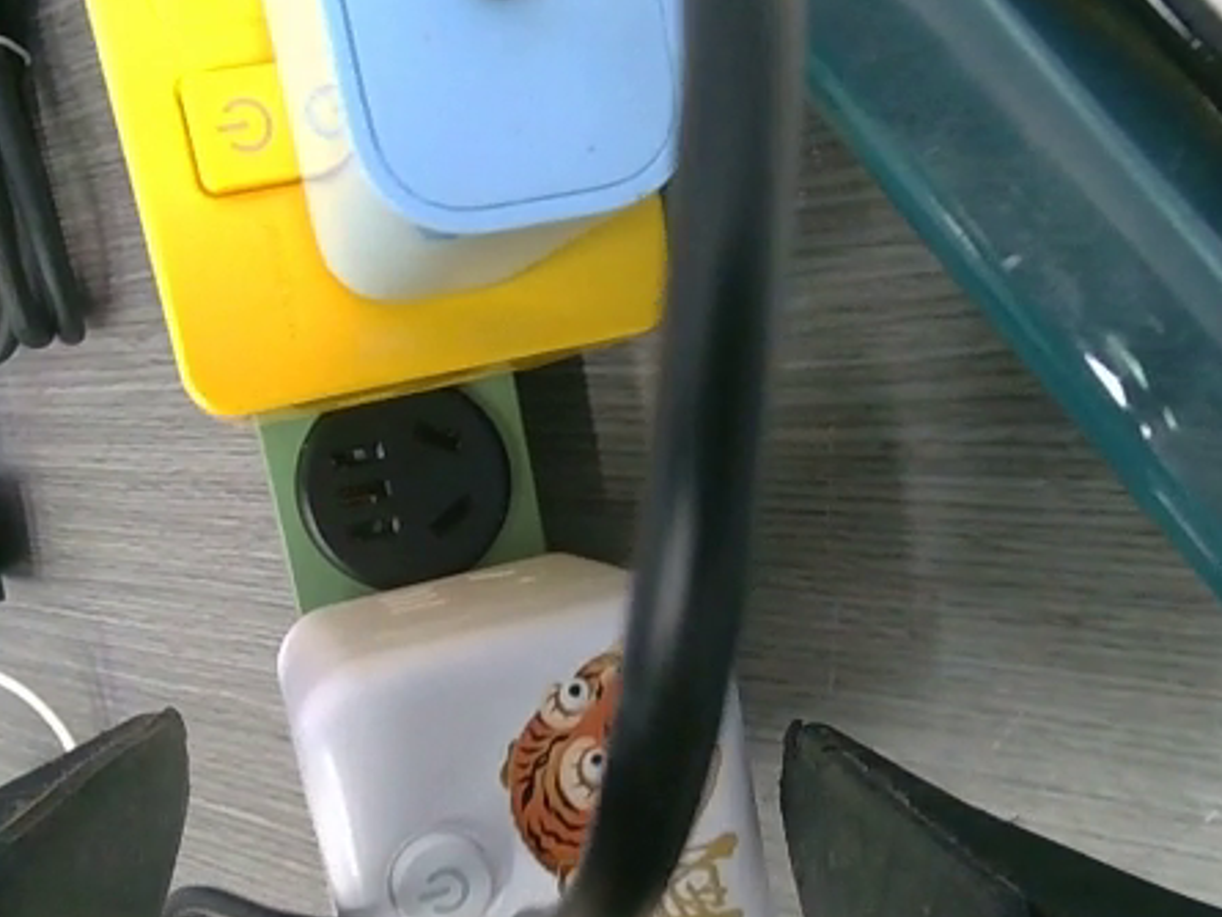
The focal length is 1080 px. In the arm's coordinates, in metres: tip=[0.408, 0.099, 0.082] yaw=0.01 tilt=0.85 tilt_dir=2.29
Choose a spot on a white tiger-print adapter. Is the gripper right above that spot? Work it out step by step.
White tiger-print adapter: pixel (437, 778)
Where the gripper would land: (475, 740)
Gap right in the image: about 0.006 m (measured parallel to the ground, though from here the point appears left of the landing spot)
Gap up in the image: about 0.001 m
Image right, in the arm's axes = (cos(yaw), sin(yaw)) = (cos(0.01), sin(0.01)) = (1.000, 0.010)
Image up, in the arm's axes = (-sin(yaw), cos(yaw)) = (-0.010, 1.000)
Move = gap right * image right + gap up * image up = 0.006 * (1.000, 0.010) + 0.001 * (-0.010, 1.000) = (0.006, 0.001) m
Target = tip + move = (0.408, 0.099) + (0.006, 0.001) = (0.414, 0.100) m
Length of the move = sqrt(0.006^2 + 0.001^2) = 0.006 m
Lined up (within 0.02 m)? 0.006 < 0.02, so yes
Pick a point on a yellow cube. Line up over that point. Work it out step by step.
Yellow cube: pixel (437, 325)
Where the gripper would land: (475, 740)
Gap right in the image: about -0.001 m
Gap up in the image: about 0.056 m
Image right, in the arm's axes = (cos(yaw), sin(yaw)) = (cos(0.01), sin(0.01)) = (1.000, 0.010)
Image up, in the arm's axes = (-sin(yaw), cos(yaw)) = (-0.010, 1.000)
Move = gap right * image right + gap up * image up = -0.001 * (1.000, 0.010) + 0.056 * (-0.010, 1.000) = (-0.002, 0.056) m
Target = tip + move = (0.408, 0.099) + (-0.002, 0.056) = (0.406, 0.155) m
Length of the move = sqrt((-0.002)^2 + 0.056^2) = 0.056 m
Lined up before the move (within 0.02 m)? 0.056 >= 0.02, so no
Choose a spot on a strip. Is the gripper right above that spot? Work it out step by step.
Strip: pixel (410, 476)
Where the gripper would land: (475, 740)
Gap right in the image: about -0.029 m
Gap up in the image: about 0.031 m
Image right, in the arm's axes = (cos(yaw), sin(yaw)) = (cos(0.01), sin(0.01)) = (1.000, 0.010)
Image up, in the arm's axes = (-sin(yaw), cos(yaw)) = (-0.010, 1.000)
Move = gap right * image right + gap up * image up = -0.029 * (1.000, 0.010) + 0.031 * (-0.010, 1.000) = (-0.029, 0.031) m
Target = tip + move = (0.408, 0.099) + (-0.029, 0.031) = (0.379, 0.130) m
Length of the move = sqrt((-0.029)^2 + 0.031^2) = 0.042 m
Lined up (within 0.02 m)? 0.042 >= 0.02, so no
